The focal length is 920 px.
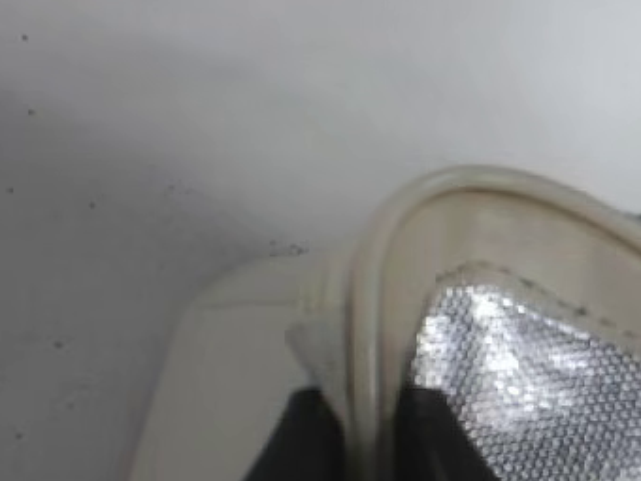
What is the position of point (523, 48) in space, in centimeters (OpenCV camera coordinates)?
(6.1, -5.8, 27.5)

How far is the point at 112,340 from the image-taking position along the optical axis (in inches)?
9.49

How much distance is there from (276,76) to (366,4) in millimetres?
35

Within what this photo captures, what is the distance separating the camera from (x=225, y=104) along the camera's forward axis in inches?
9.95

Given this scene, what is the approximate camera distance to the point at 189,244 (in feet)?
0.81

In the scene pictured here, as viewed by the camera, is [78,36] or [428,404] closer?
[428,404]

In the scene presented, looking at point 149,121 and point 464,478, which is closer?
point 464,478

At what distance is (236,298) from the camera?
237 millimetres

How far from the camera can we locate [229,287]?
24.3 centimetres

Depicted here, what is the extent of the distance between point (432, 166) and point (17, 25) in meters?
0.12

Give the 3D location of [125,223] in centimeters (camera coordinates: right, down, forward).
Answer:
(-5.1, -0.5, 24.4)

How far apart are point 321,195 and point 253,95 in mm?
33

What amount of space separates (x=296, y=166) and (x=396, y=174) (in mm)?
29

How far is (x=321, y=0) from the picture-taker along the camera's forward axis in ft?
0.86

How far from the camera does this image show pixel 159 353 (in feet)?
0.80

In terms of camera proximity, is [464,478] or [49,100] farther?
[49,100]

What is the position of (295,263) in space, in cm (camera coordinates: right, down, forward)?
(-0.7, 0.6, 25.0)

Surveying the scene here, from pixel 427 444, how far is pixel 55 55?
0.585ft

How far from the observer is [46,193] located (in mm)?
240

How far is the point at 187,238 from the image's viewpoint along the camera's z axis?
0.813 feet

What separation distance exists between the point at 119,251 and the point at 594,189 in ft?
0.46
